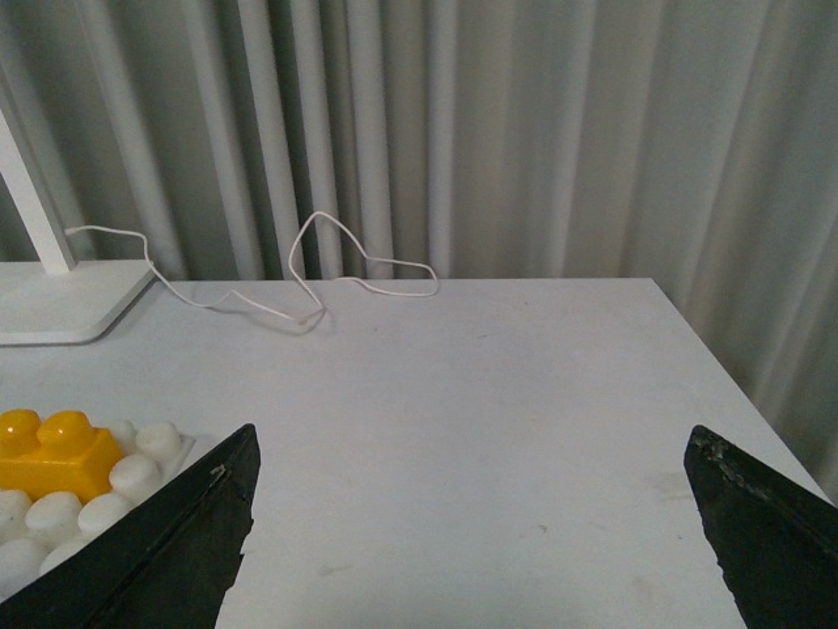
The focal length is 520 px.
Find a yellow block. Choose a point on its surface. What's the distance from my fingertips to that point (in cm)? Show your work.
Where the fingertips would meet: pixel (460, 438), depth ≈ 10.0 cm
Yellow block: pixel (56, 455), depth ≈ 29.7 cm
Forward = object depth − fingertip depth = 29.7 − 10.0 = 19.7 cm
Right of the fingertips ≈ -21.6 cm
Down from the fingertips ≈ 5.5 cm
Straight-line distance = √(forward² + right² + down²) = √(19.7² + (-21.6)² + 5.5²) = 29.7 cm
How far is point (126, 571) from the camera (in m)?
0.063
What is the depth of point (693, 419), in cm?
39.3
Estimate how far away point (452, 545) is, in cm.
30.1
